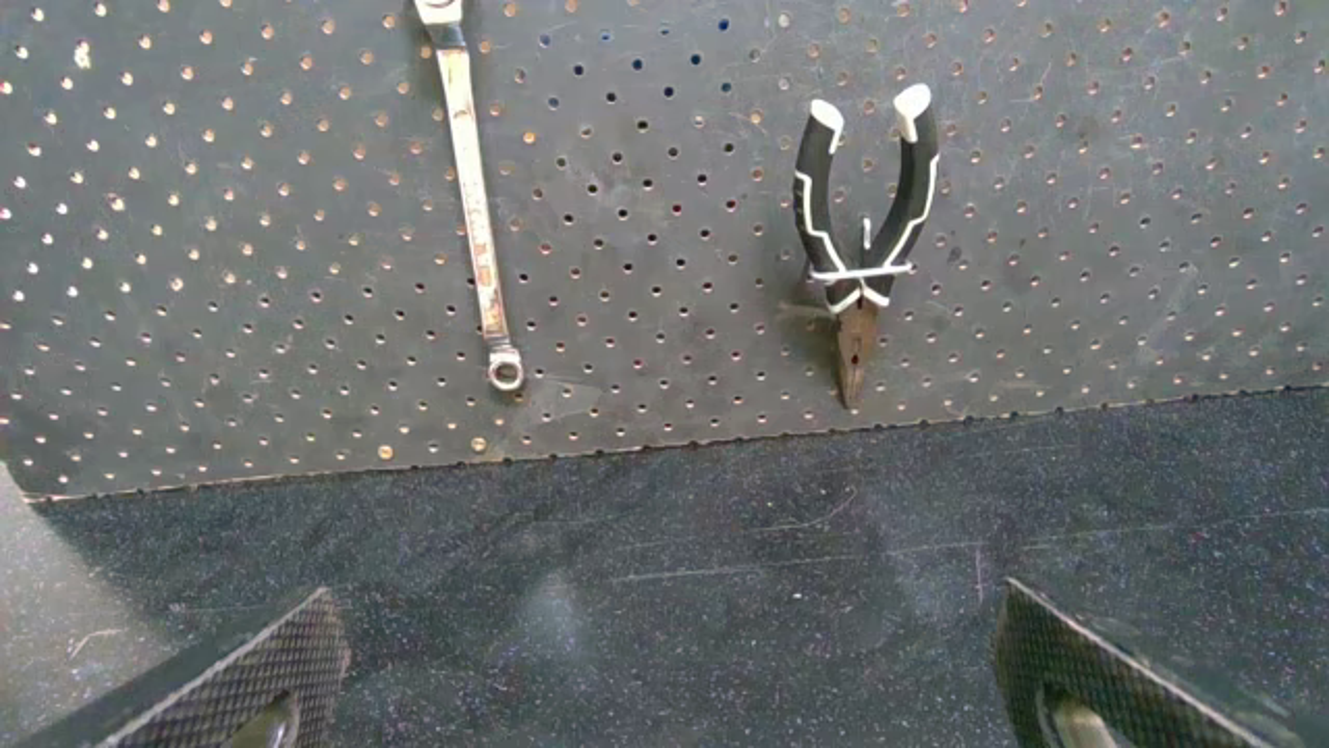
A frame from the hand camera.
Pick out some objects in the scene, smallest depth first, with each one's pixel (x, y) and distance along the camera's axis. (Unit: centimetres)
silver metal wrench: [464, 113]; 29.6 cm
black and white pliers: [858, 281]; 30.3 cm
black perforated metal pegboard: [233, 246]; 32.4 cm

